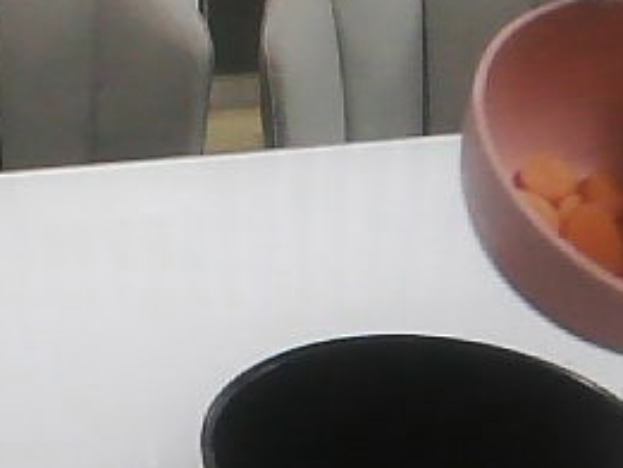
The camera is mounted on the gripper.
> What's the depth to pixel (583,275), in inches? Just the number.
13.4
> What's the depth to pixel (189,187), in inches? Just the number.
36.3
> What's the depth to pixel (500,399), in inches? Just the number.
19.7
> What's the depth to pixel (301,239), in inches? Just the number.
32.8
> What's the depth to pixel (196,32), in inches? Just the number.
52.9
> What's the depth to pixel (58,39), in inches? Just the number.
54.4
